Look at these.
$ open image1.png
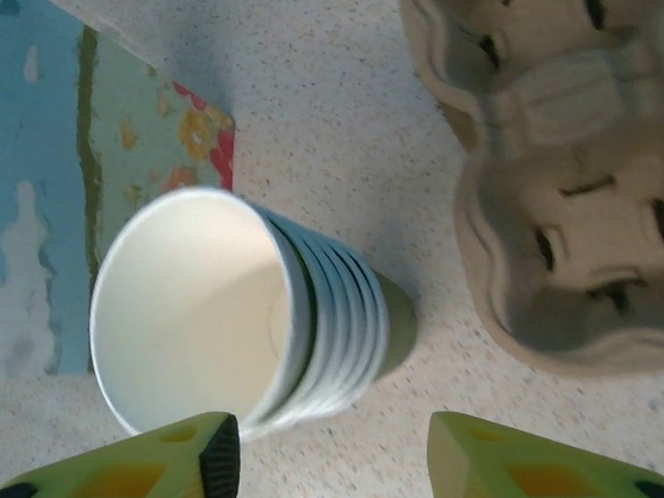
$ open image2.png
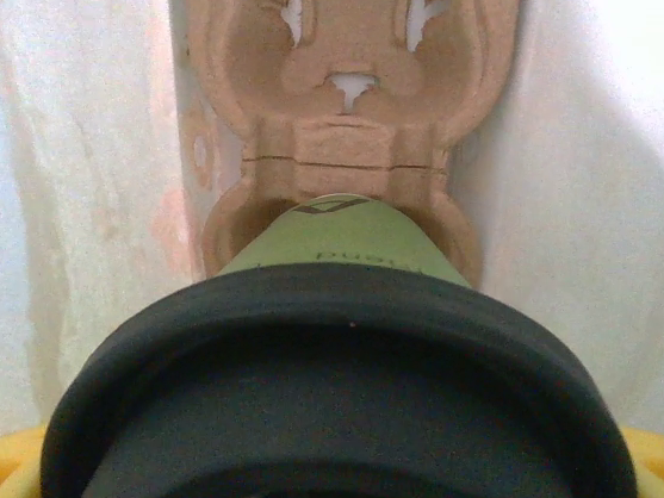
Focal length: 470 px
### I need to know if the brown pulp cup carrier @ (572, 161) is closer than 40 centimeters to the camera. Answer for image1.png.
Yep

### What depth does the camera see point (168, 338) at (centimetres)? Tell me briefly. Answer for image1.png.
About 19.3 centimeters.

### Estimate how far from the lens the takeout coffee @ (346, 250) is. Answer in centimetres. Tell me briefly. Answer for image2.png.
Looks like 8.6 centimeters.

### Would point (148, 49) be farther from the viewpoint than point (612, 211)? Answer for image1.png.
Yep

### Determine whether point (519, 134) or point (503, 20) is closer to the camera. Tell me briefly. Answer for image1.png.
Point (519, 134) sits closer.

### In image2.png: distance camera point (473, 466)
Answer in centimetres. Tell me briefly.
It's 4.8 centimeters away.

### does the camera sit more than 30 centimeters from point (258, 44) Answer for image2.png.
Nope

